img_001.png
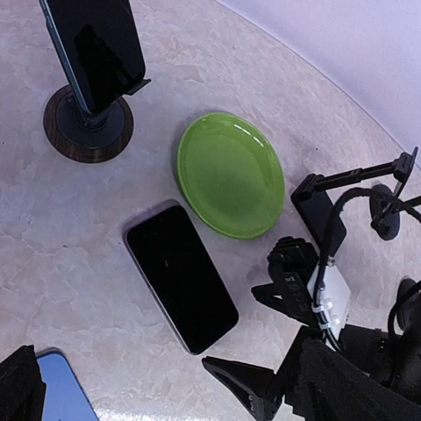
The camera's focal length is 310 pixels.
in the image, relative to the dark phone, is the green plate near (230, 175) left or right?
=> right
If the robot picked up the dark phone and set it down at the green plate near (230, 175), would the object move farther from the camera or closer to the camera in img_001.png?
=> farther
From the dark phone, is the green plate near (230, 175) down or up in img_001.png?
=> down
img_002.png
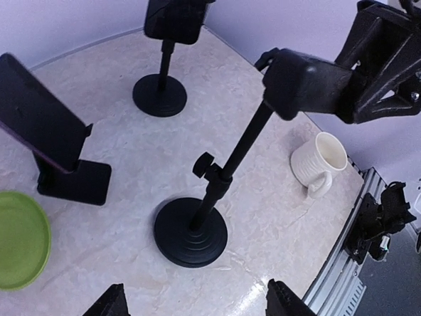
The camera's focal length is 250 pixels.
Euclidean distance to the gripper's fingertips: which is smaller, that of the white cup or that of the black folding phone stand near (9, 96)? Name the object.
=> black folding phone stand
